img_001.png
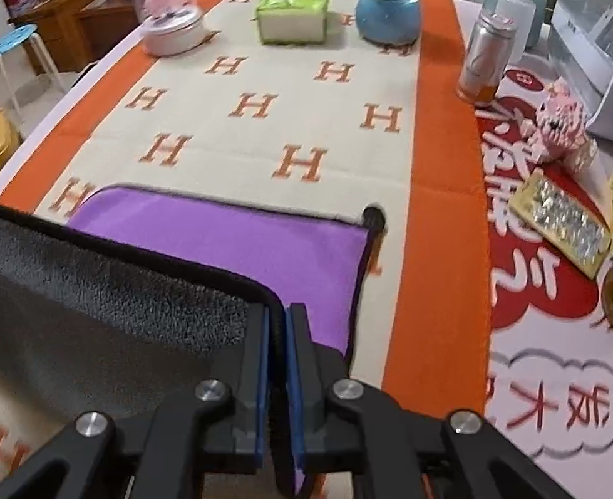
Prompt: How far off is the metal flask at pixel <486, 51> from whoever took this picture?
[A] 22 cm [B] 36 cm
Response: [B] 36 cm

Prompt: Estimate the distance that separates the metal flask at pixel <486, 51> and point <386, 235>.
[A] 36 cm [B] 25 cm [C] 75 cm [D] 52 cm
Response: [B] 25 cm

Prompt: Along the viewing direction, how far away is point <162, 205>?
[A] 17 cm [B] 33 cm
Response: [B] 33 cm

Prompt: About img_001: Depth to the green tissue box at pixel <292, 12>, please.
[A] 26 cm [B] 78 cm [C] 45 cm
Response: [C] 45 cm

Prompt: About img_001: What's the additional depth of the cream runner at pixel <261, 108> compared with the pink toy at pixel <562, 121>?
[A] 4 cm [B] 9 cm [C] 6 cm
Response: [B] 9 cm

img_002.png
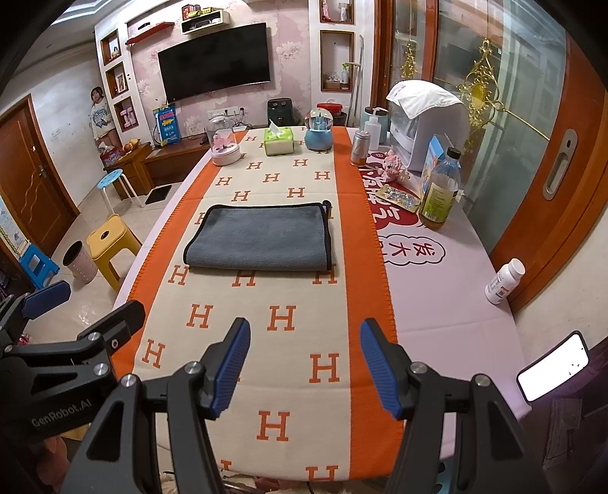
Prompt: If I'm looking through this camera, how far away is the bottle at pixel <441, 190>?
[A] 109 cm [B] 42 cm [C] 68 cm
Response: [B] 42 cm

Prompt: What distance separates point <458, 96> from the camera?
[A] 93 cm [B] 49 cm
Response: [B] 49 cm

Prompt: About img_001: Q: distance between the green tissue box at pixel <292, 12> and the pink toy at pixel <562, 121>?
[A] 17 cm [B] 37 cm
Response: [B] 37 cm

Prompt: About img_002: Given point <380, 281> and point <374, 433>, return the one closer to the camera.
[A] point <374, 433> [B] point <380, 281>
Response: [A] point <374, 433>

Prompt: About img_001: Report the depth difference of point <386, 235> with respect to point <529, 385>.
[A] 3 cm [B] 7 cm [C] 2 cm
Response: [B] 7 cm

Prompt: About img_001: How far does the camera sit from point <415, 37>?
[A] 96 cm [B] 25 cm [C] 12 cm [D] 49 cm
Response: [D] 49 cm

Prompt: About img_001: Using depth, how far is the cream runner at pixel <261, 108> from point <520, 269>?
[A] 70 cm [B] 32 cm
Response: [B] 32 cm

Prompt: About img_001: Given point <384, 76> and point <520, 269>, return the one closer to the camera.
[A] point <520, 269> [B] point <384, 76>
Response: [A] point <520, 269>

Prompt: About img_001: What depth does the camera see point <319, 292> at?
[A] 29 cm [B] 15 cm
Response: [A] 29 cm

